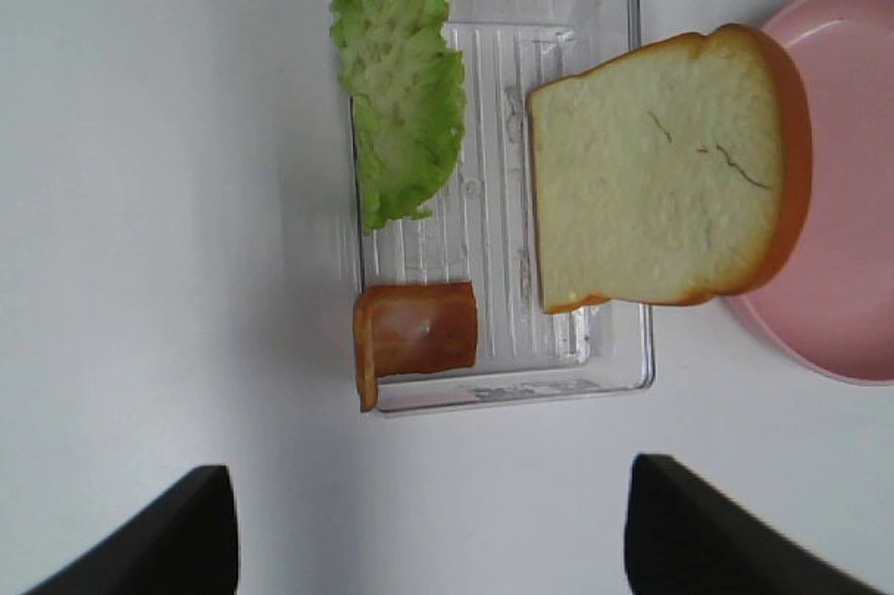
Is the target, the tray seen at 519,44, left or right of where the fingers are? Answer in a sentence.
To line up with the tray seen at 519,44, the gripper must shift right.

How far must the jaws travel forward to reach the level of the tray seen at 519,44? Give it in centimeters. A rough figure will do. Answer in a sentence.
In the gripper's forward direction, the gap from the tips to the tray seen at 519,44 measures 29 centimeters.

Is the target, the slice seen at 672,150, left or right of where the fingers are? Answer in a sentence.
Relative to my fingers, the slice seen at 672,150 is on my right.

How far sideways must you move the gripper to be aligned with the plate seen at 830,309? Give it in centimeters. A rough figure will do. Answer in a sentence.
With respect to the gripper tips, the lateral displacement of the plate seen at 830,309 is 23 centimeters to the right.

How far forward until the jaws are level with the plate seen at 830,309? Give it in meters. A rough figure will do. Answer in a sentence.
Ignoring sideways offset, the plate seen at 830,309 is ahead of the fingertips along the gripper's axis by 0.28 meters.

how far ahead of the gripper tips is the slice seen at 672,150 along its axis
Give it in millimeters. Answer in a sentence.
The approach-axis offset between the TCP and the slice seen at 672,150 is 186 millimeters.

